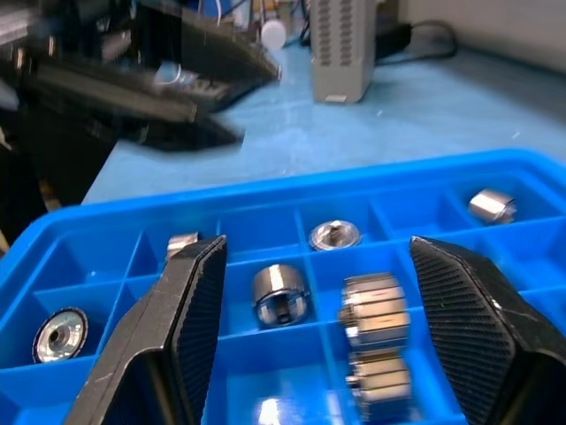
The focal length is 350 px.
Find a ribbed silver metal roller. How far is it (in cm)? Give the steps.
Location: (279, 289)
Edge pixels: (253, 295), (307, 295)
Size in pixels = 307 - 253 = 54 px
Real size ≈ 3.0 cm
Distance from the camera = focal length · real size / size in pixels = 350 · 3.0 / 54 = 19.4 cm
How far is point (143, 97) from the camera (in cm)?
10.5
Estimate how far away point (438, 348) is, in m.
0.09
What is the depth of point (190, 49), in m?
0.16
